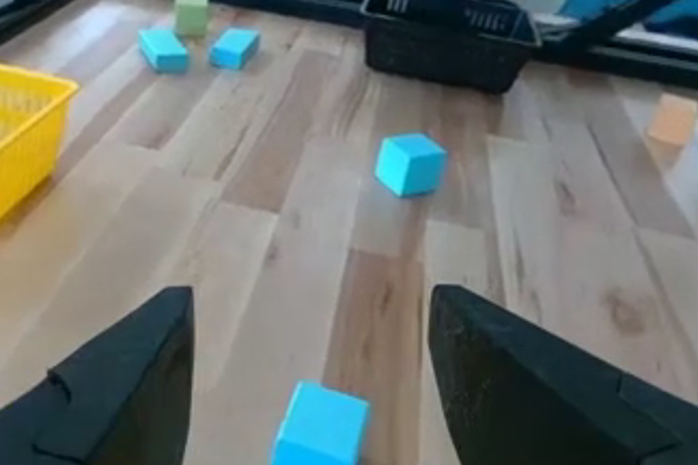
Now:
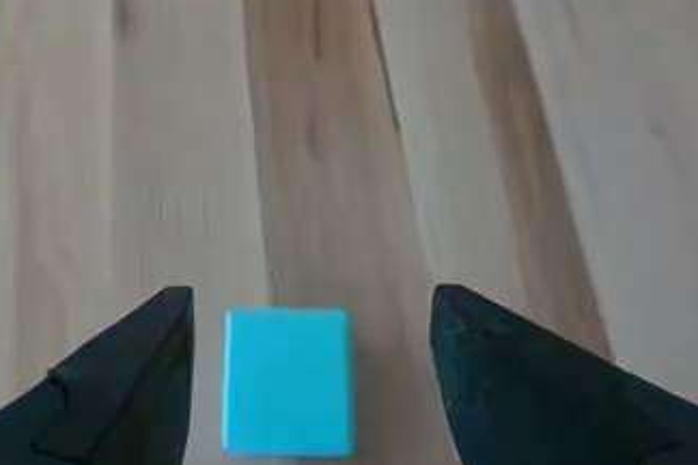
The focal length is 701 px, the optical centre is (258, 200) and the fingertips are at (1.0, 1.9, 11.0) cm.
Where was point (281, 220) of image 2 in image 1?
[333, 383]
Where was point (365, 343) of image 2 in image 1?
[367, 461]
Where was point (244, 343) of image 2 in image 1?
[304, 400]
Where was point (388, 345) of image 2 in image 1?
out of view
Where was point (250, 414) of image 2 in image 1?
[289, 462]
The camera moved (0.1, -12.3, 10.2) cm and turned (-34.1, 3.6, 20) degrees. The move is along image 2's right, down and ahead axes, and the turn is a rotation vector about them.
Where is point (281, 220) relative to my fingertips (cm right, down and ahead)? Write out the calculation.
Match in image 1: (333, 383)
Lens distortion: small
Without the rotation = (333, 383) rotated by (34.1, -3.6, -20) degrees = (274, -70)
Shift in y = -70 - 220 = -290 px
Pixels from centre = -70 - 200 = -270 px
Depth = (focal length · move down - pixels from centre · move ahead) / shift = (701 · (-12.3) - (-270) · 10.2) / (-290) = (-8622.3 - (-2754)) / (-290) = -5868.3 / (-290) = 20.2 cm
Right of the camera = (x - centre x) · depth / focal length = (281 - 258) · 20.2 / 701 = 0.7 cm
Down from the camera = (y - centre y) · depth / focal length = (220 - 200) · 20.2 / 701 = 0.6 cm
Offset = (right, down, depth) - fingertips = (0.7, 0.6, 20.2) - (1.0, 1.9, 11.0) = (-0.3, -1.3, 9.2) cm
Between the fingers? no
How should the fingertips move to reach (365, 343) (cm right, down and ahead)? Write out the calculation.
Match in image 1: (367, 461)
Lens distortion: small
Without the rotation = (367, 461) rotated by (34.1, -3.6, -20) degrees = (327, -7)
Shift in y = -7 - 343 = -350 px
Pixels from centre = -7 - 200 = -207 px
Depth = (focal length · move down - pixels from centre · move ahead) / shift = (701 · (-12.3) - (-207) · 10.2) / (-350) = (-8622.3 - (-2111.4)) / (-350) = -6510.9 / (-350) = 18.6 cm
Right of the camera = (x - centre x) · depth / focal length = (365 - 258) · 18.6 / 701 = 2.8 cm
Down from the camera = (y - centre y) · depth / focal length = (343 - 200) · 18.6 / 701 = 3.8 cm
Offset = (right, down, depth) - fingertips = (2.8, 3.8, 18.6) - (1.0, 1.9, 11.0) = (1.8, 1.9, 7.6) cm
Between the fingers? no
